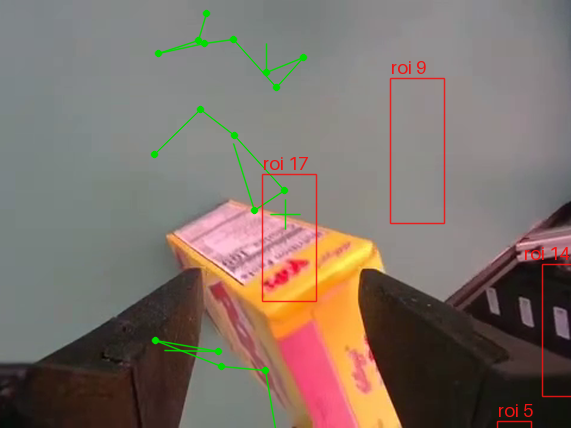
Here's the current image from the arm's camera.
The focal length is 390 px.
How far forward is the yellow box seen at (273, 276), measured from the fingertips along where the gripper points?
~1.3 cm
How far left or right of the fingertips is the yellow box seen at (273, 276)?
Left 0.2 cm
